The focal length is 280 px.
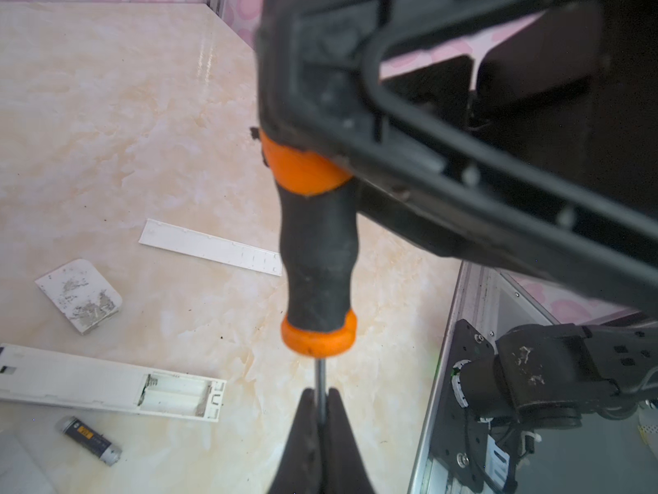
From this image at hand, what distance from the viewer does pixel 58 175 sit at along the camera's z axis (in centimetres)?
26.3

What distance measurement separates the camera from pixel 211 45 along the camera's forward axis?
0.49 metres

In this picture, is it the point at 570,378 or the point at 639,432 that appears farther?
the point at 639,432

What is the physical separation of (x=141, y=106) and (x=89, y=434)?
13.72 inches

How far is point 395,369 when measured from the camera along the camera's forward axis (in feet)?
1.15

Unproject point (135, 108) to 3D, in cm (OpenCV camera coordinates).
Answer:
(-24.9, -16.6, 34.5)

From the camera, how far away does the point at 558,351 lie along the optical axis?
27.8 centimetres

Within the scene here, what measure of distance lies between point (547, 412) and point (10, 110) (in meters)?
0.60

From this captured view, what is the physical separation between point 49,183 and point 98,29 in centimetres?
27.1

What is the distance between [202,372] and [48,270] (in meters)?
0.15

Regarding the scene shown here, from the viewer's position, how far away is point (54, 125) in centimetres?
28.3

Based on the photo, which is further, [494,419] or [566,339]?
[494,419]

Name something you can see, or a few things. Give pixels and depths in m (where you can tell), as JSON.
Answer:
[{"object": "flat white cover", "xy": [79, 294], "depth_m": 0.218}, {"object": "white remote", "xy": [62, 376], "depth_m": 0.181}, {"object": "screwdriver", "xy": [318, 264]}]

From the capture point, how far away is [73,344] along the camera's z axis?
0.687 ft

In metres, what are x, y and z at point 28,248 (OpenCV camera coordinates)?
(-0.256, 0.001, 0.224)

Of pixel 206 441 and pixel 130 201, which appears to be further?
pixel 130 201

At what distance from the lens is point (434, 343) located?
0.40m

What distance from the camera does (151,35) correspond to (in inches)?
16.83
